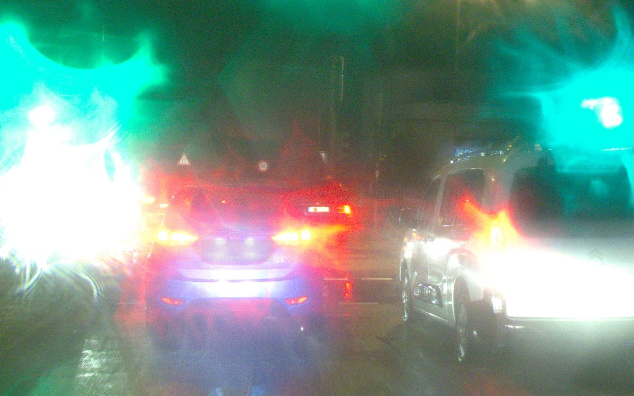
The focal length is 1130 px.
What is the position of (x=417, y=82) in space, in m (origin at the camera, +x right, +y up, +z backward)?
(5.65, 6.10, -62.36)

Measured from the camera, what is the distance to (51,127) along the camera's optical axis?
1589 centimetres

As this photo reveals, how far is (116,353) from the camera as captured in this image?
1023 centimetres

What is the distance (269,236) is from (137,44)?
932 inches

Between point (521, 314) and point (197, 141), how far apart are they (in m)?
61.4

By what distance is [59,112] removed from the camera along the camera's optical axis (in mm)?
15838

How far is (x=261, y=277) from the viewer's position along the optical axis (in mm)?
10227

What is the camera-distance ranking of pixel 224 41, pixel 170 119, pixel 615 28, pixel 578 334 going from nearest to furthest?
pixel 578 334 < pixel 615 28 < pixel 224 41 < pixel 170 119

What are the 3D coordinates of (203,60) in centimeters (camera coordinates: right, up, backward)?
(-555, 664, -5669)

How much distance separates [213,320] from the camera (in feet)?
33.2

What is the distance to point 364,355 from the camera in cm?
1018

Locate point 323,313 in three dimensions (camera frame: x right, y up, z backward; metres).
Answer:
(0.08, -1.08, -10.28)

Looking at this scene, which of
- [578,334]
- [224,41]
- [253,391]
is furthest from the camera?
[224,41]

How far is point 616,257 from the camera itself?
27.4 ft

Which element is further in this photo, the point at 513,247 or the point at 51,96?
the point at 51,96

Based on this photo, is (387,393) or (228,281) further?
(228,281)

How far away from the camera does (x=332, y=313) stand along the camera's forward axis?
405 inches

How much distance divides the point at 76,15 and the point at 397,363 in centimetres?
1074

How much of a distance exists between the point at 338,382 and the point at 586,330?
2.62m

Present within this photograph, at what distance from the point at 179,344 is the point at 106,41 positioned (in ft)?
78.9

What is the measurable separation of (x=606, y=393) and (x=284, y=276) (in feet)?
10.4

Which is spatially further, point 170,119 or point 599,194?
point 170,119

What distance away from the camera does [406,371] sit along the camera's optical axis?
957 cm
